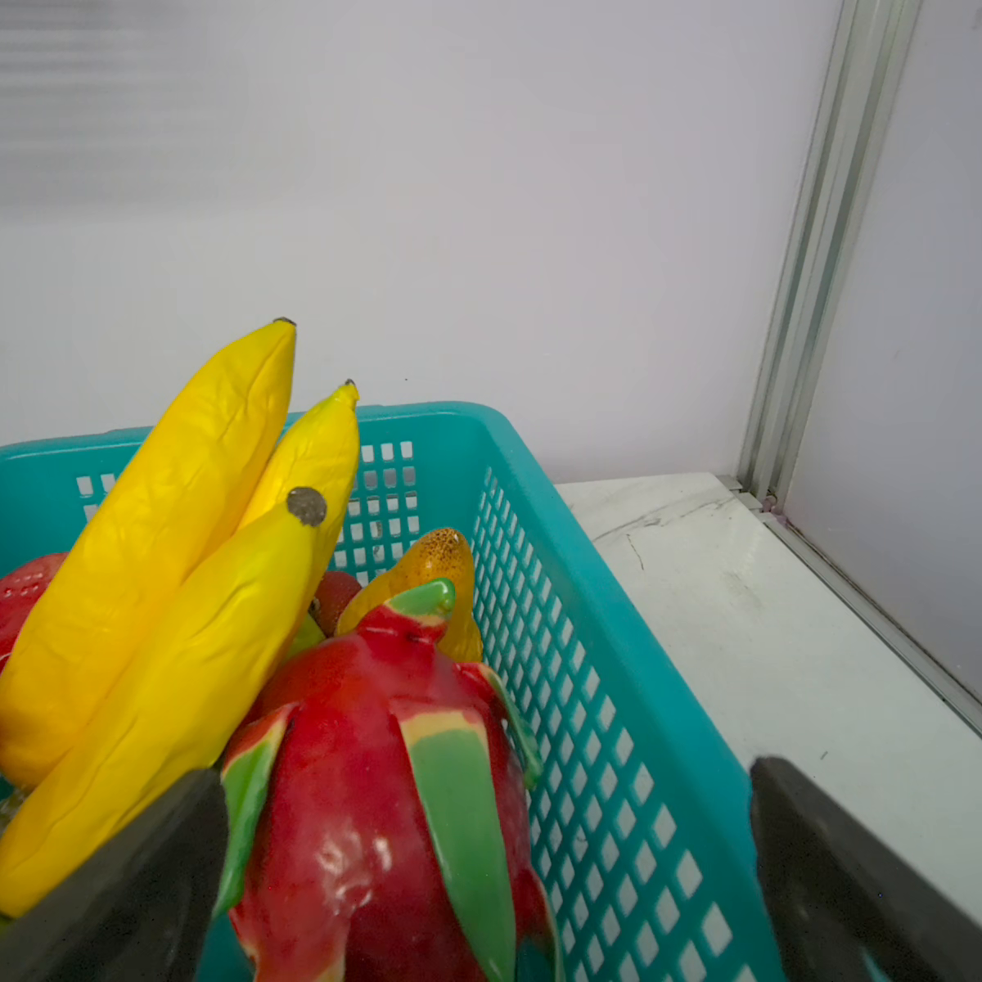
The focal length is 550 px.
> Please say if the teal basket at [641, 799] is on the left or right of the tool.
right
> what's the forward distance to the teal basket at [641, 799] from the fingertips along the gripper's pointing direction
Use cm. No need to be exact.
3
